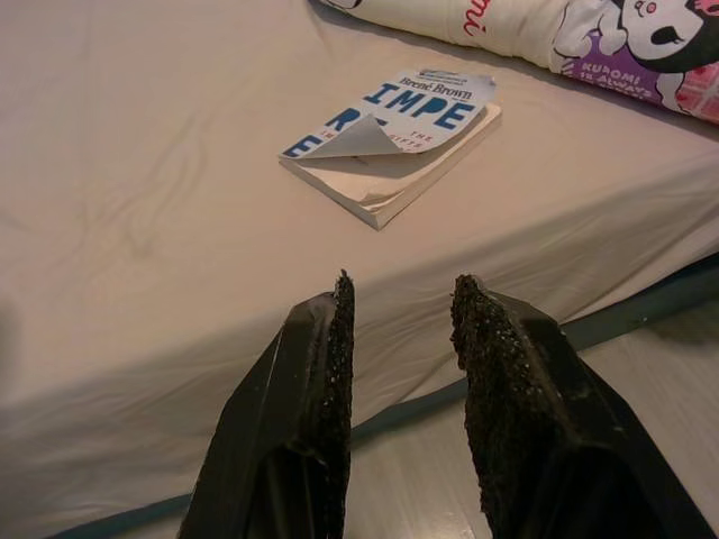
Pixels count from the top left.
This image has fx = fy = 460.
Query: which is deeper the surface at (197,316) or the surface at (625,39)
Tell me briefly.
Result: The surface at (625,39) sits farther back.
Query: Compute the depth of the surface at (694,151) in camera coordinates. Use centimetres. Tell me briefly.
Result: Looks like 44 cm.
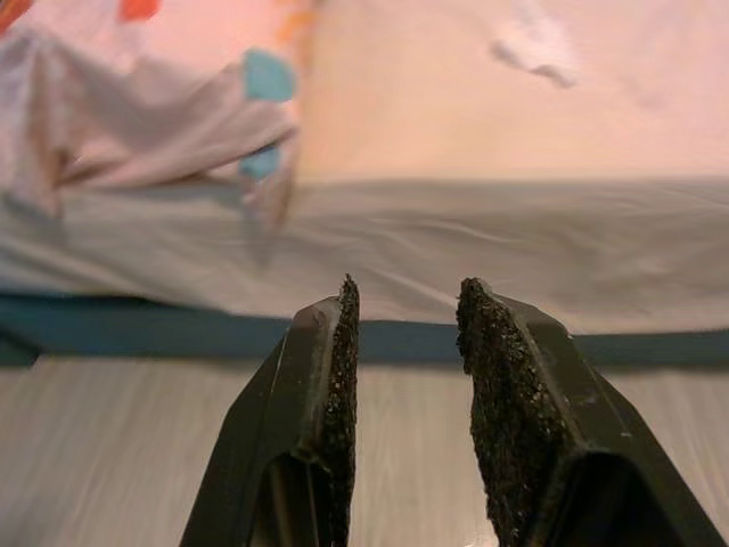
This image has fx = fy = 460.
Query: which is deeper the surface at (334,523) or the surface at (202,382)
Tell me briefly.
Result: The surface at (202,382) sits farther back.
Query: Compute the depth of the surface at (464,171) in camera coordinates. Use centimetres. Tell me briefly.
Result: Looks like 45 cm.
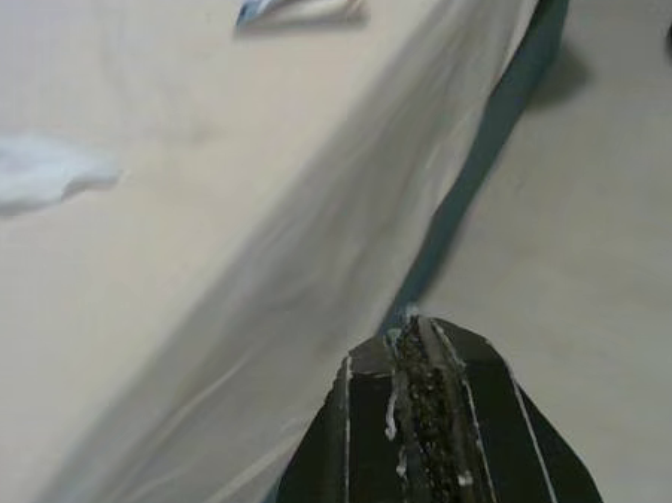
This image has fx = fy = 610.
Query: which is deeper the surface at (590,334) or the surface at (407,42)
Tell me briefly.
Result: The surface at (590,334) sits farther back.
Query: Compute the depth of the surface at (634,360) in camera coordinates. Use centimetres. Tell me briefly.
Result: Looks like 82 cm.
